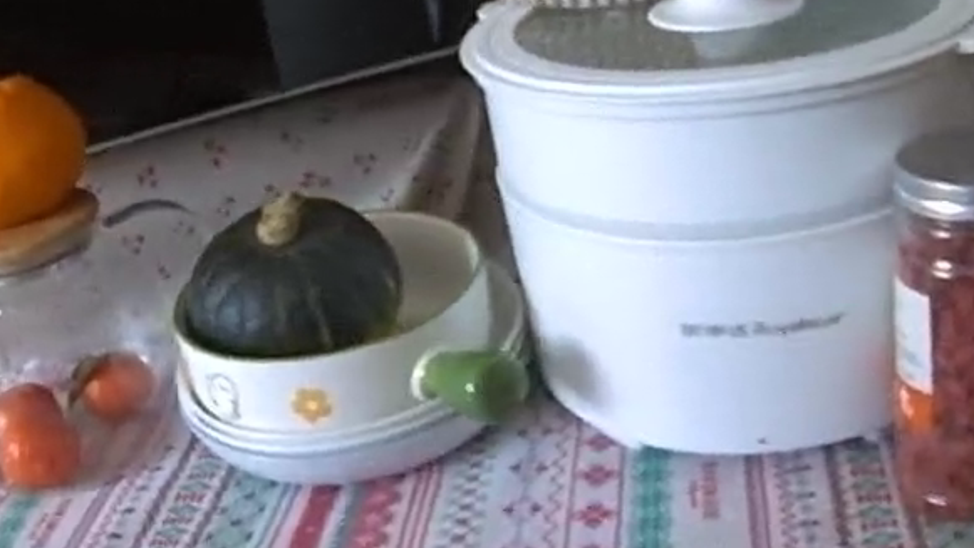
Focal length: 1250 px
To move the squash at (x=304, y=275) off the picture by the shortest route, should it be slid left or right?
Answer:
left
To spot the squash near the end of an edge-to-edge sweep of the photo, should the sweep begin at the left or right edge?
Answer:
right
